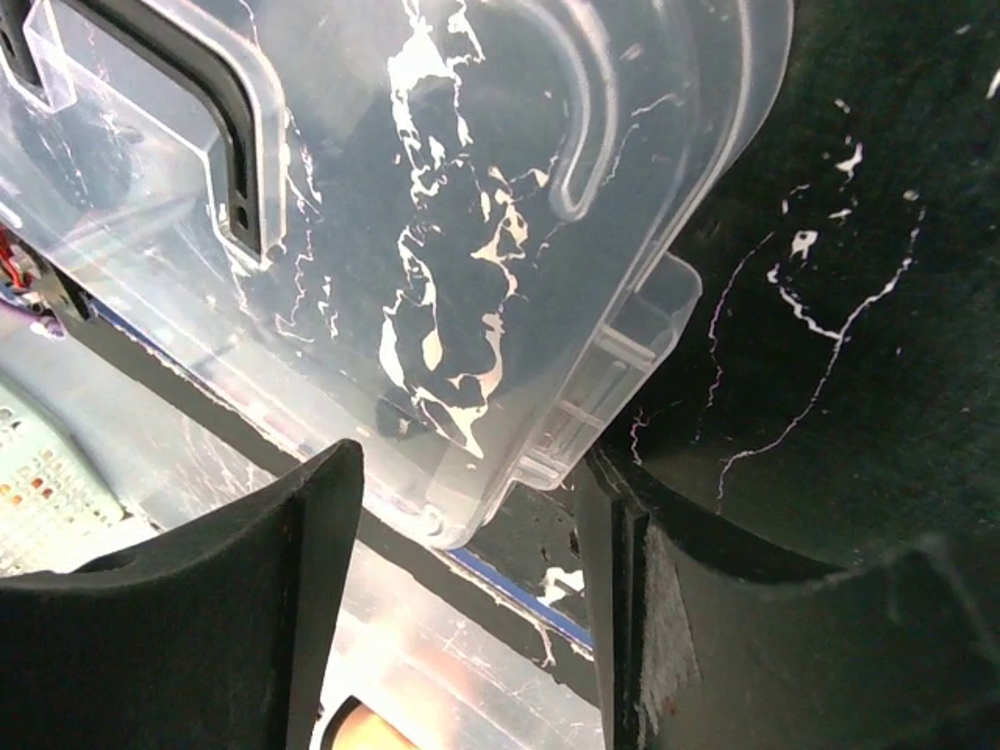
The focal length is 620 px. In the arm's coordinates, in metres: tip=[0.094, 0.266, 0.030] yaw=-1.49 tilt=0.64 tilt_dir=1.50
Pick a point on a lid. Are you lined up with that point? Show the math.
Lid: at (438, 235)
Where the gripper would land if lowered vertically: (508, 407)
Offset right in the picture ~ -0.019 m
Offset up in the picture ~ 0.045 m
Picture right, in the arm's axes = (cos(yaw), sin(yaw)) = (cos(-1.49), sin(-1.49)) = (0.081, -0.997)
Picture up, in the arm's axes = (-sin(yaw), cos(yaw)) = (0.997, 0.081)
Move = offset right * picture right + offset up * picture up = -0.019 * (0.081, -0.997) + 0.045 * (0.997, 0.081) = (0.043, 0.023) m
Target = tip + move = (0.094, 0.266) + (0.043, 0.023) = (0.137, 0.289) m
Distance to move = sqrt(0.043**2 + 0.023**2) = 0.049 m
Lined up (within 0.02 m)? 0.049 >= 0.02, so no
